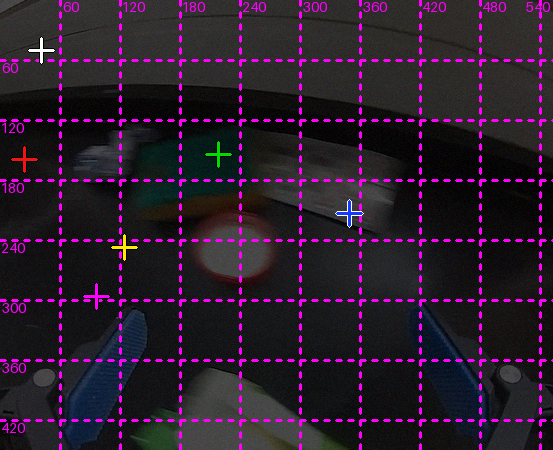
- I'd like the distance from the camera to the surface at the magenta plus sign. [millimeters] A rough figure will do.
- 226 mm
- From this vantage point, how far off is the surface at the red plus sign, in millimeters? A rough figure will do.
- 305 mm
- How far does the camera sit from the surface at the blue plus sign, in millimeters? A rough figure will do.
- 223 mm
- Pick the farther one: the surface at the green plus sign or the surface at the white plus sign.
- the surface at the white plus sign
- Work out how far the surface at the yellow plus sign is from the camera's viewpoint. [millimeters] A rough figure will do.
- 242 mm
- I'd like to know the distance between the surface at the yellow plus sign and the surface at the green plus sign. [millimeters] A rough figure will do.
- 106 mm
